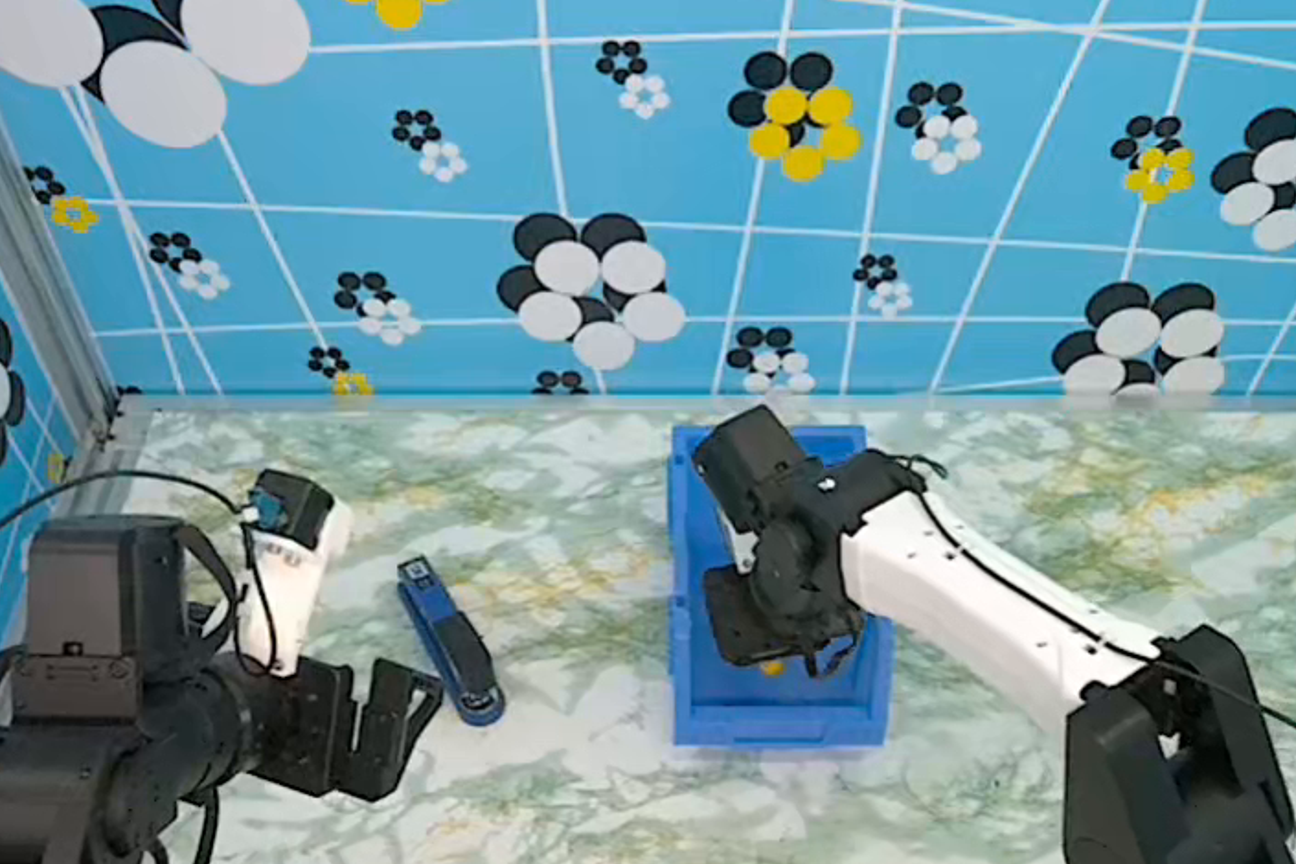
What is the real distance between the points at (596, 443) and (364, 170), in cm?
30.1
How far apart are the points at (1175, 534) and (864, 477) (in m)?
0.477
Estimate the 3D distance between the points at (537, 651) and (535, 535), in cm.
11.5
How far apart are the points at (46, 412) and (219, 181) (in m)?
0.285
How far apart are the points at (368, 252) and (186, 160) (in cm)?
15.9
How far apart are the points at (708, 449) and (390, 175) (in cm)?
41.5
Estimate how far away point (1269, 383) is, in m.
1.240
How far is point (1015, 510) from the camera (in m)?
1.149
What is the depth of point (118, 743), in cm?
50.2
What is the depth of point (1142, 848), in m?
0.600
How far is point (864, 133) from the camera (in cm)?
108.0
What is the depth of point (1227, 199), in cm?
110.2
